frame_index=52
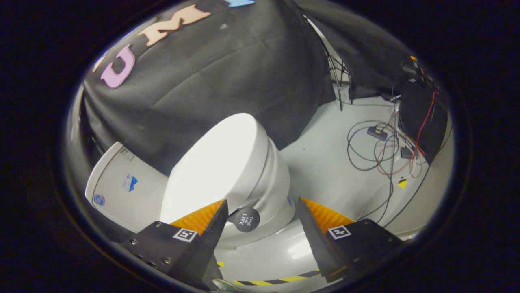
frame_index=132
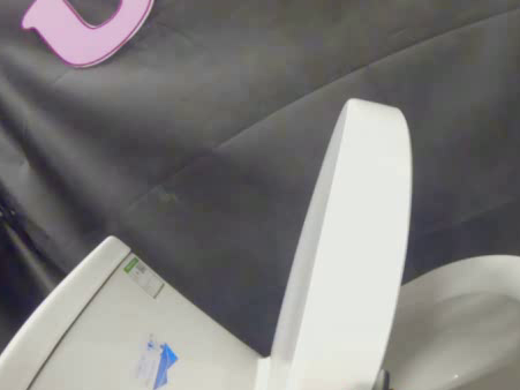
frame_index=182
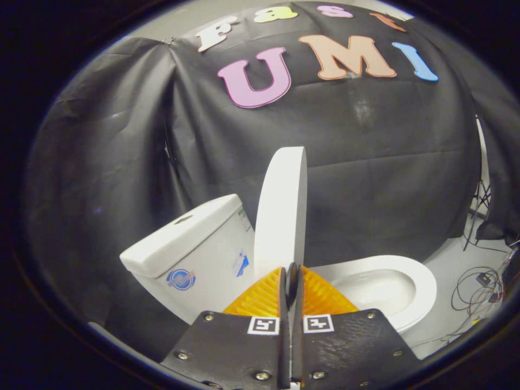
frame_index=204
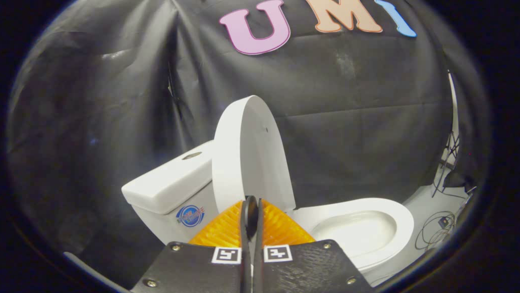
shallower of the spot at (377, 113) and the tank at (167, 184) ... the tank at (167, 184)
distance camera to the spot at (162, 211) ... 0.17 m
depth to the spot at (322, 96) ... 0.61 m
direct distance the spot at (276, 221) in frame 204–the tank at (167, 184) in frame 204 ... 0.16 m
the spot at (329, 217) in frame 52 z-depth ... 0.09 m
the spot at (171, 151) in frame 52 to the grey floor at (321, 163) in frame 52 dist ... 0.82 m
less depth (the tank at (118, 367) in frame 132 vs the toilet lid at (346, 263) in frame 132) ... the toilet lid
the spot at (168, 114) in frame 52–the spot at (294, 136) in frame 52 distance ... 0.74 m
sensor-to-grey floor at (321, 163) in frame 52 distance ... 0.59 m
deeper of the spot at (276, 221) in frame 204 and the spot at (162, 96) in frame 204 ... the spot at (162, 96) in frame 204
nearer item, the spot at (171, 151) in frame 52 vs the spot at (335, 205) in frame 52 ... the spot at (335, 205) in frame 52
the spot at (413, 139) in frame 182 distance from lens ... 0.47 m
